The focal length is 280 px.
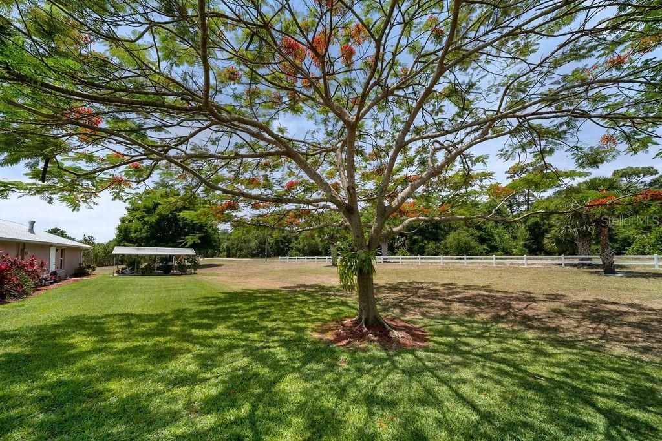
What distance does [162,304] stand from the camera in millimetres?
9289

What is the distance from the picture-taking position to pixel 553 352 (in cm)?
480

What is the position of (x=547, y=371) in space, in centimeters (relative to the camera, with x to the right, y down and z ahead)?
(319, 222, 409)

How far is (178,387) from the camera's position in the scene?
3605mm

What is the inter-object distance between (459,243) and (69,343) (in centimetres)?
3276

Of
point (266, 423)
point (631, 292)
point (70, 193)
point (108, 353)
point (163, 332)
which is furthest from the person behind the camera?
point (631, 292)

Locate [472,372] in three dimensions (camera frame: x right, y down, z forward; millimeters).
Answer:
(2063, 2229, 4062)

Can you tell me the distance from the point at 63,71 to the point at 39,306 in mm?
8482

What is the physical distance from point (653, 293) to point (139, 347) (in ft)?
47.2

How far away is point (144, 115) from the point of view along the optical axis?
5.97 meters

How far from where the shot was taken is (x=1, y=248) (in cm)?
1359

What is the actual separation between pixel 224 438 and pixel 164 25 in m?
6.22

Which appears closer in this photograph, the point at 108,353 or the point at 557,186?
the point at 108,353

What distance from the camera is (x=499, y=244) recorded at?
3469 cm

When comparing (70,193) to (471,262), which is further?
(471,262)

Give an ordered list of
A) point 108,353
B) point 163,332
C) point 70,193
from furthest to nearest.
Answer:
point 70,193 > point 163,332 > point 108,353

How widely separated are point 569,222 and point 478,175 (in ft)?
40.4

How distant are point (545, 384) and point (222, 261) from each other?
2125 inches

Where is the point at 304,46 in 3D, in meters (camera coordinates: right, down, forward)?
(-0.61, -3.94, 6.28)

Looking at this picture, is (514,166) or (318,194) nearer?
(514,166)

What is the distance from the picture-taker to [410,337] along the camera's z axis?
5.74 meters

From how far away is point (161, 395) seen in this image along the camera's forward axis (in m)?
3.39

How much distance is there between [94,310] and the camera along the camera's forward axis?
8109mm
